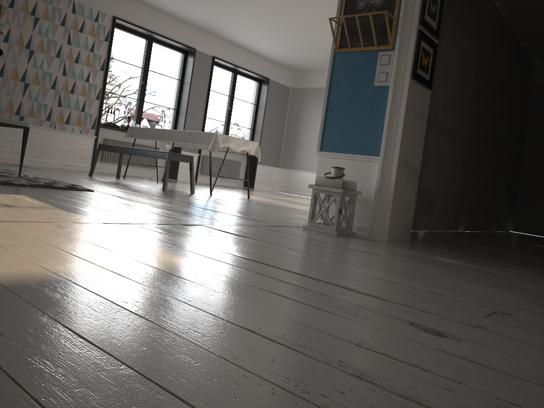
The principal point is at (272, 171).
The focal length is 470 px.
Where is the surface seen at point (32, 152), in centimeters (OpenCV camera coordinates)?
(-360, -29, 707)

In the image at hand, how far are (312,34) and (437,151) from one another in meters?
4.23

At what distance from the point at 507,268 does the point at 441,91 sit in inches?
106

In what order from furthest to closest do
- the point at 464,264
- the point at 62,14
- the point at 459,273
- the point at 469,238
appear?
the point at 62,14 → the point at 469,238 → the point at 464,264 → the point at 459,273

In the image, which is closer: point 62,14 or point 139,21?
point 62,14

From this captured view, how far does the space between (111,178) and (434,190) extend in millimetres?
4314

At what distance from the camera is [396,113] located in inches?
133

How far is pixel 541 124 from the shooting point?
8.17m

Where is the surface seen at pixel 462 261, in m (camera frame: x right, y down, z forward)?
(1.13, 0.53, 2.77)

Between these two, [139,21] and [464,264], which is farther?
[139,21]

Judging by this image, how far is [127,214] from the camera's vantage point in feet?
8.97

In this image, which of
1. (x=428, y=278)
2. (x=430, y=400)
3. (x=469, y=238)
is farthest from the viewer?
(x=469, y=238)

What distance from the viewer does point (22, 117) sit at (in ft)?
22.6

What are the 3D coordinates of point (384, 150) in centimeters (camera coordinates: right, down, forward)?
(81, -15, 338)

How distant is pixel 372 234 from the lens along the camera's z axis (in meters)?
3.38

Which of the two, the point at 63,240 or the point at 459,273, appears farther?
the point at 459,273

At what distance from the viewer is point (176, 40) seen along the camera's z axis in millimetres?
8889

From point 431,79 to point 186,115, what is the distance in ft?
20.7

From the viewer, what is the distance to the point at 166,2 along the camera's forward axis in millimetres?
7934

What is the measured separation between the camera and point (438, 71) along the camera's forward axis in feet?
16.1

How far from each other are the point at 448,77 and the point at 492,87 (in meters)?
1.72

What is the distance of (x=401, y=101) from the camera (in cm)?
337

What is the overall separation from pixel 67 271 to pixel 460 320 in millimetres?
1120
